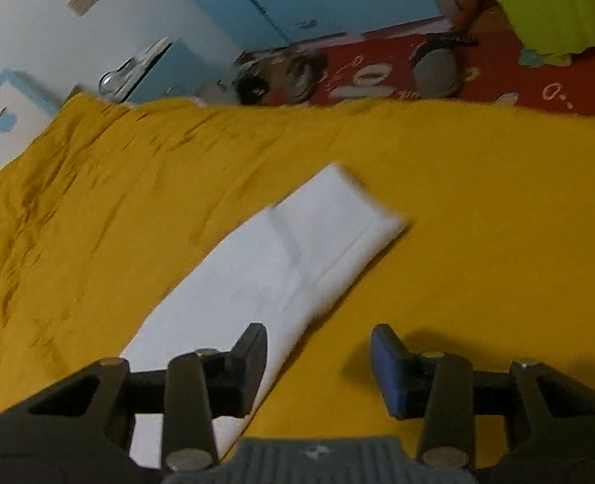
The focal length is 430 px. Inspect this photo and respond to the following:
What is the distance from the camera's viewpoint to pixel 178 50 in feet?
4.663

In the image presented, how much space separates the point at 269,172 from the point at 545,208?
0.211 metres

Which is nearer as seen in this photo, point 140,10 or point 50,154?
point 50,154

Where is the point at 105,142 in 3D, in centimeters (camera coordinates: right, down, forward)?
(-43.1, -21.8, 88.7)

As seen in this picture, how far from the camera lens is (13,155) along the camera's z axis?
143.1cm

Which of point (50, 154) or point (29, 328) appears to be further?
point (50, 154)

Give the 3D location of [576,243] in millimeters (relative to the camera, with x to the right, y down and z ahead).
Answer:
(119, 1, 158)

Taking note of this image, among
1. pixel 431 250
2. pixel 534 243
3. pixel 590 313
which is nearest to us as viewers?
pixel 590 313

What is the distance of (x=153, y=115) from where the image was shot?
0.764 metres

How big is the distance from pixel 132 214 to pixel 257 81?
1.362 meters

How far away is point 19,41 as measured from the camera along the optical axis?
53.93 inches

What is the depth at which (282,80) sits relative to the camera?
1.618 m

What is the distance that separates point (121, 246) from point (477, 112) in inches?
15.08

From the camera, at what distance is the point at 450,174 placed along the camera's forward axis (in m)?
0.225

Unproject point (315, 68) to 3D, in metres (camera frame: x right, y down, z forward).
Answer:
(0.062, -0.638, 1.510)

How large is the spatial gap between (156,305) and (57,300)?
309mm

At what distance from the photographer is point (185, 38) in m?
1.780

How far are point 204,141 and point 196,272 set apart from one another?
21.5cm

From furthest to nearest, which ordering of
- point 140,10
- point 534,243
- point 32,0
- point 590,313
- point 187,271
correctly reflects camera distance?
1. point 140,10
2. point 32,0
3. point 187,271
4. point 534,243
5. point 590,313

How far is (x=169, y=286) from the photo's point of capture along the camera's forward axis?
0.326m

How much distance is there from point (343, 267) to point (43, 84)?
1787 mm

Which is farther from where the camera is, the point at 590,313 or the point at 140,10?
the point at 140,10

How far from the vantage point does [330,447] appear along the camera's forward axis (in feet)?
0.197
